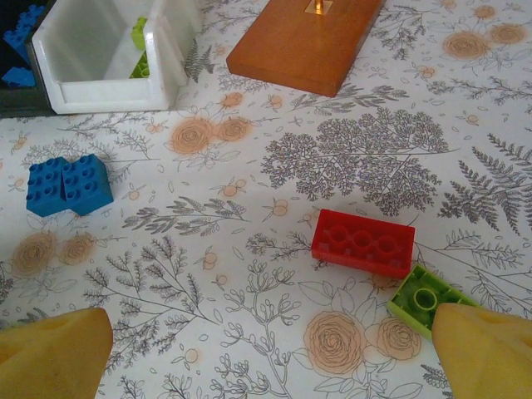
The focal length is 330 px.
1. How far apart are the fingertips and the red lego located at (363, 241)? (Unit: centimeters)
14.2 cm
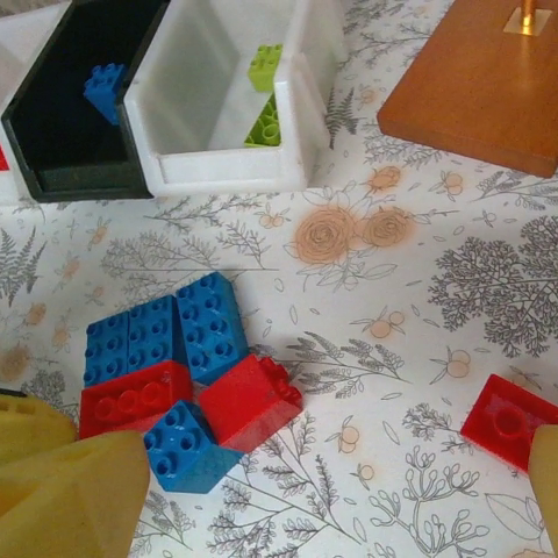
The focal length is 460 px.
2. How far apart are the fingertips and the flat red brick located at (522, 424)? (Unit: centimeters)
13.3 cm
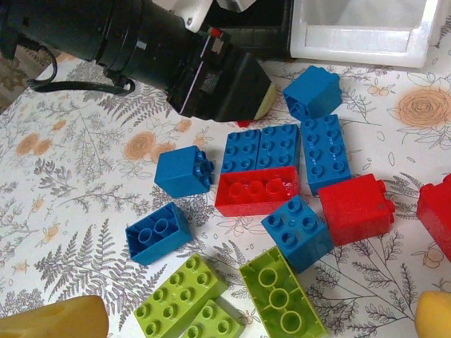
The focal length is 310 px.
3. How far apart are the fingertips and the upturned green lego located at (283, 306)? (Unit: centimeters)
10.6 cm
